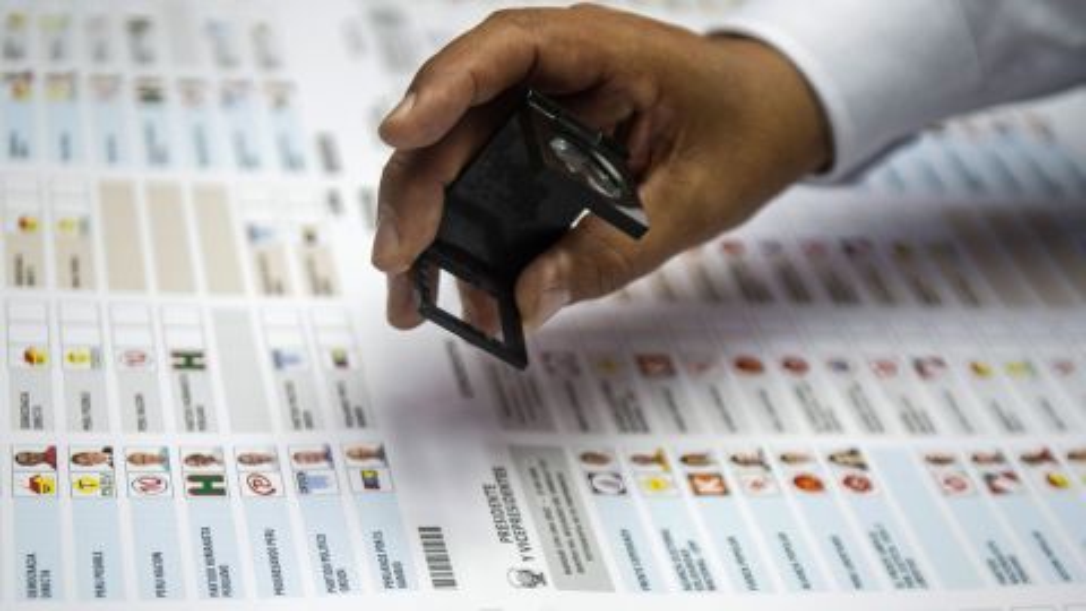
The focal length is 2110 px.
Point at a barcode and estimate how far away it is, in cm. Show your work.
Position in the image: (437, 557)
Endpoints: (428, 528), (446, 589)
Span in pixels = √((446 - 428)² + (589 - 528)²) = 64 px
Actual span ≈ 2.2 cm
Depth = focal length · actual span / span in pixels = 2110 · 2.2 / 64 = 72.5 cm
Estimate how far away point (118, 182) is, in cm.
85.5
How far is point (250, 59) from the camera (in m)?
0.95
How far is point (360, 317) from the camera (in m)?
0.83
